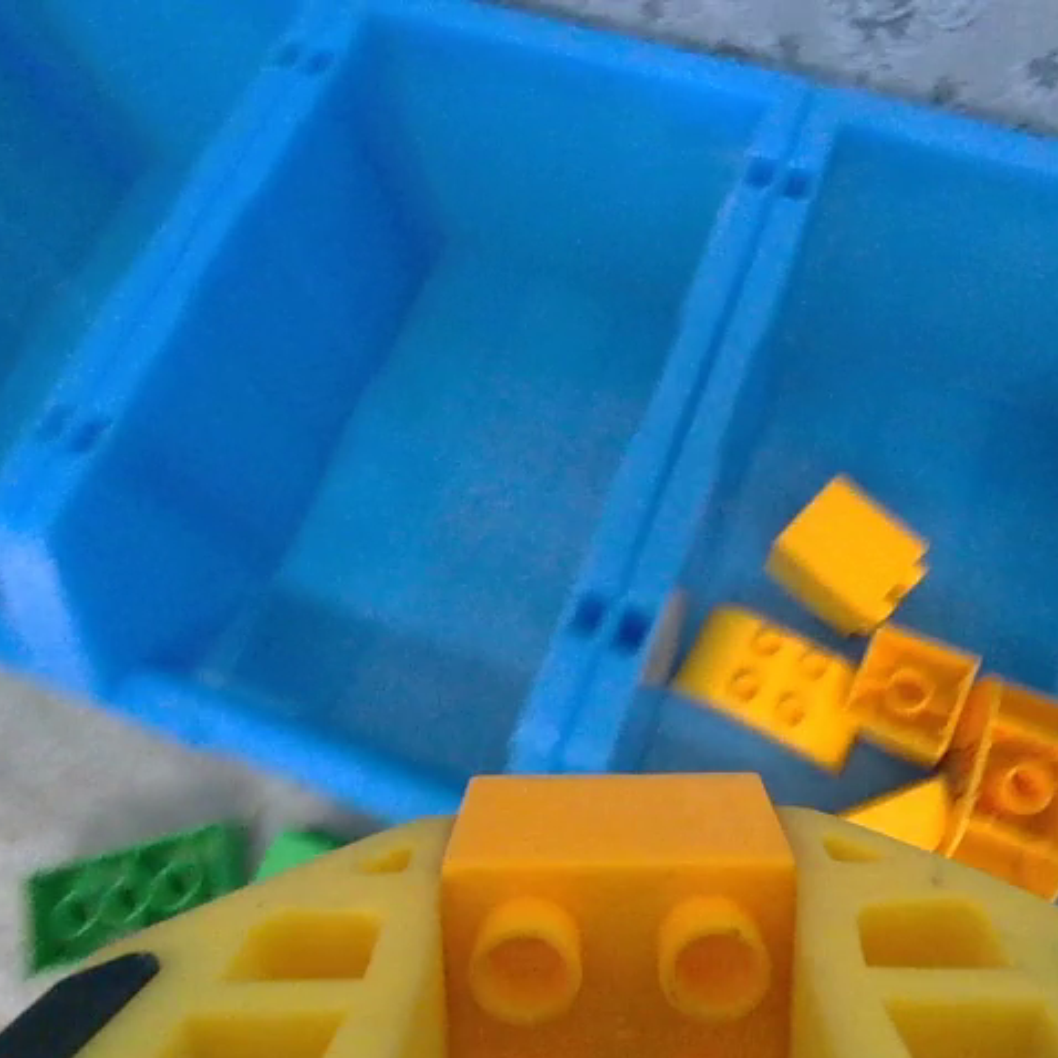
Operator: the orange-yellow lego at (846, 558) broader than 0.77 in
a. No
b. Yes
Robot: b. Yes
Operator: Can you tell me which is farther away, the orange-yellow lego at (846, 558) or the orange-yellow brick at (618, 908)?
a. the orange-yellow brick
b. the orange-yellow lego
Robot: b. the orange-yellow lego
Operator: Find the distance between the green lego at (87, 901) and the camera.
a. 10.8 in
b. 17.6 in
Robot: a. 10.8 in
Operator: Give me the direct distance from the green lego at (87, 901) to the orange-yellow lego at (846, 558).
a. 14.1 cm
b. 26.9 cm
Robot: b. 26.9 cm
